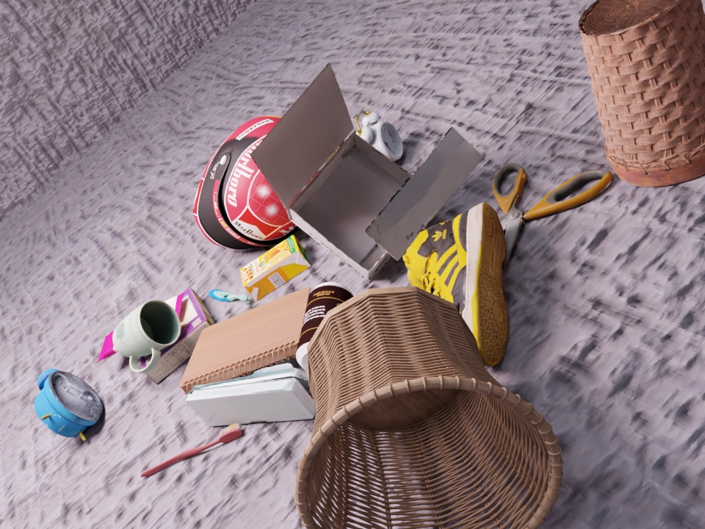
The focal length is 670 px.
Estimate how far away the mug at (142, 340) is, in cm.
114.6
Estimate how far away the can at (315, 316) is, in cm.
94.3
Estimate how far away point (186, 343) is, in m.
1.203
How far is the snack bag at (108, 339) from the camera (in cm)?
124.6
